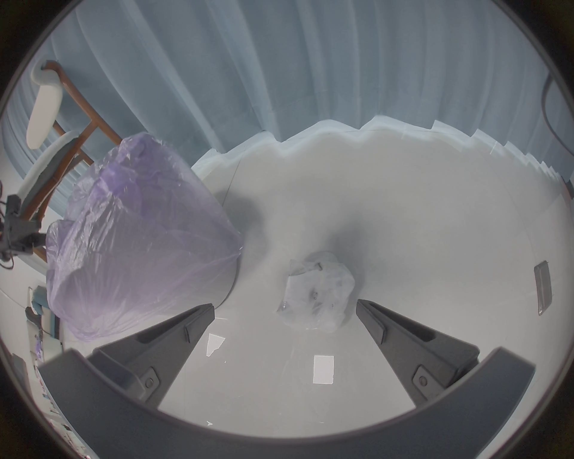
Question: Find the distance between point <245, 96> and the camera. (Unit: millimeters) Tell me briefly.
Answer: From the viewpoint of this photo, point <245, 96> is 356 millimeters away.

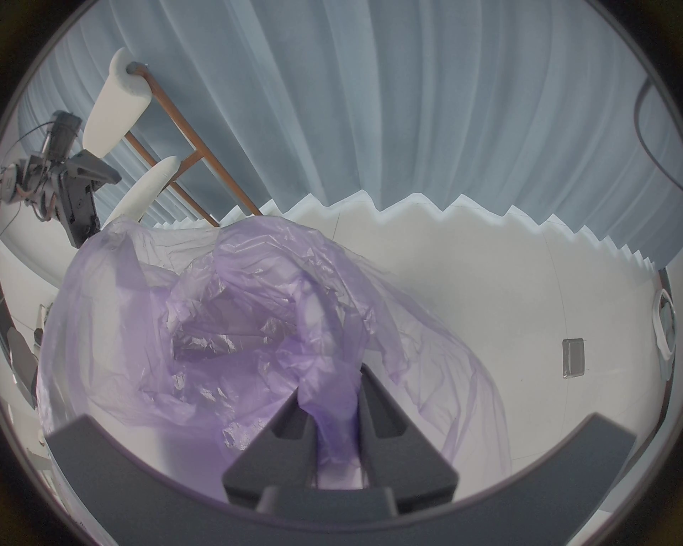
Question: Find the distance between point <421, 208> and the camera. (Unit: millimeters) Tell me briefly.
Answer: From the viewpoint of this photo, point <421, 208> is 618 millimeters away.

